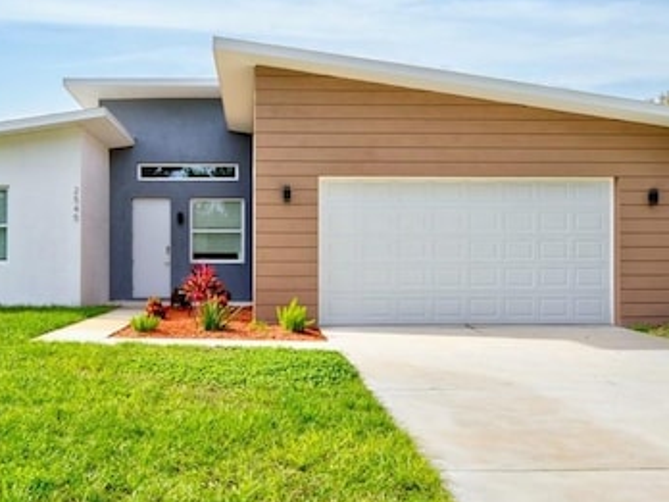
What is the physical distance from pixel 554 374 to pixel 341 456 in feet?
10.4

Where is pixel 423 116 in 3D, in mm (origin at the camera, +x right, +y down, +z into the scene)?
(1193, -1835, 8995)

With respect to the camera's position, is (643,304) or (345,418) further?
(643,304)

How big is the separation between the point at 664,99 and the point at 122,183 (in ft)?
98.8

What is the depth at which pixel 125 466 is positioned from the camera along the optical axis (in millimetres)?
3060

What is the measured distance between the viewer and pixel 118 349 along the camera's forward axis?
6.16 meters

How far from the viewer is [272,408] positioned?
4.20 metres

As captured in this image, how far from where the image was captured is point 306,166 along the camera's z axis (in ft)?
28.8

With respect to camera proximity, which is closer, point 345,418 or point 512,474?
point 512,474

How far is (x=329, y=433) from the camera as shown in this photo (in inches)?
145

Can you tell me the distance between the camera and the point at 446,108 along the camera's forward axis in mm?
9035

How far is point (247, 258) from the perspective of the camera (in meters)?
12.8

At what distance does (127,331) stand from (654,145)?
296 inches

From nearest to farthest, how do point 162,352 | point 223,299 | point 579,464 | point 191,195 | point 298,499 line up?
point 298,499, point 579,464, point 162,352, point 223,299, point 191,195

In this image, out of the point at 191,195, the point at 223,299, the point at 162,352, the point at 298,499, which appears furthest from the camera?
the point at 191,195

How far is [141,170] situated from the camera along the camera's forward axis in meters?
12.6

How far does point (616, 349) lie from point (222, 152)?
322 inches

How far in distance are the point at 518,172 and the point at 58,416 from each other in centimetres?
712

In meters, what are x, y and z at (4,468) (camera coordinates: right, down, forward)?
(-1.59, 1.05, 2.97)

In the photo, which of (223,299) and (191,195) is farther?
(191,195)

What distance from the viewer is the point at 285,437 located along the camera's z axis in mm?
3593

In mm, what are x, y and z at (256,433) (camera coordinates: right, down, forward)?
(-447, 1037, 3637)

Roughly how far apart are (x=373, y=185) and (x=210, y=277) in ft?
8.69
